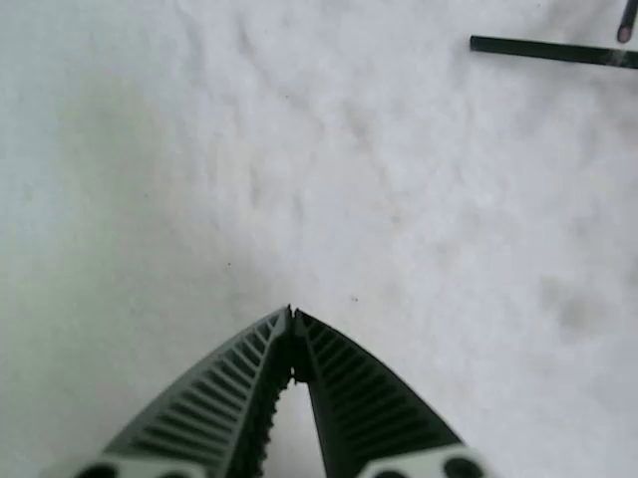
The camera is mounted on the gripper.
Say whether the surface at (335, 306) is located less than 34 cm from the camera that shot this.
yes
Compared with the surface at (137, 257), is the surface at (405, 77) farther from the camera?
no
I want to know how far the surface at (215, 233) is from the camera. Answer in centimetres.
17.4
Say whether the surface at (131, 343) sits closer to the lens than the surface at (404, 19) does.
no
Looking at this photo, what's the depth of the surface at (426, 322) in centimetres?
15.3
